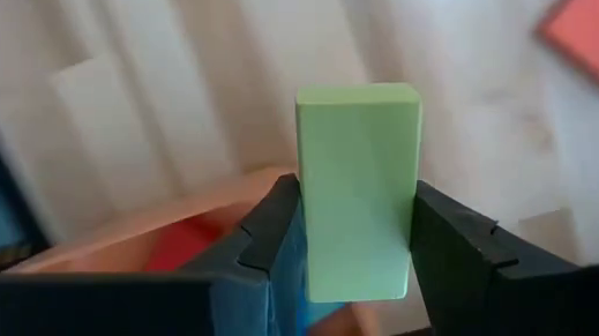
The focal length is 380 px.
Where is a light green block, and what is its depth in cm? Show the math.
Pixel: (357, 120)
Endpoints: (303, 194), (415, 190)
Size in the image = √((415 − 303)² + (194 − 190)²) = 112 px
Real size ≈ 2.7 cm
Depth = focal length × real size ÷ size in the image = 380 × 2.7 ÷ 112 = 9.2 cm
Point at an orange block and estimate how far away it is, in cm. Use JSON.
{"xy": [593, 28], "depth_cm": 17.9}
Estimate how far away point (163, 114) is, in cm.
21.9
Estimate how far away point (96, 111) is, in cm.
22.2
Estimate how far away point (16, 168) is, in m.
0.236
